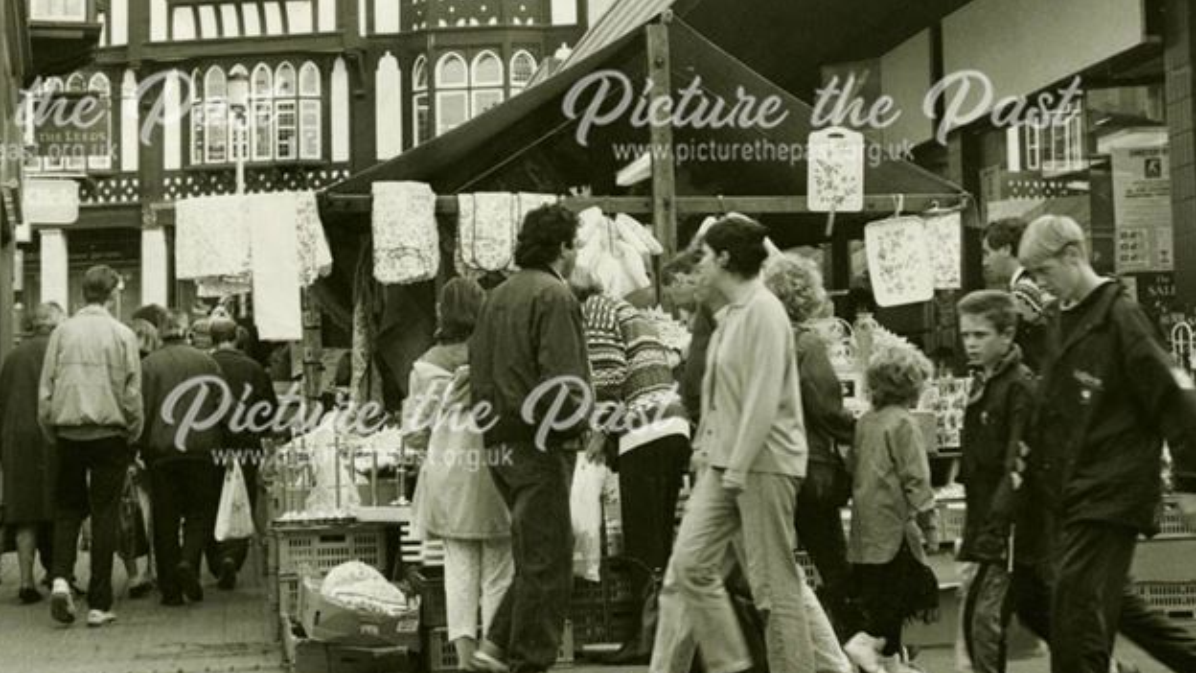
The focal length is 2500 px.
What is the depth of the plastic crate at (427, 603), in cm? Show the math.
Edge pixels: (424, 567), (438, 626)
Real size: about 28.9 cm
Size in the image = sqrt((438 - 424)^2 + (626 - 567)^2) = 61 px
Depth = focal length * real size / size in the image = 2500 * 28.9 / 61 = 1184.4 cm
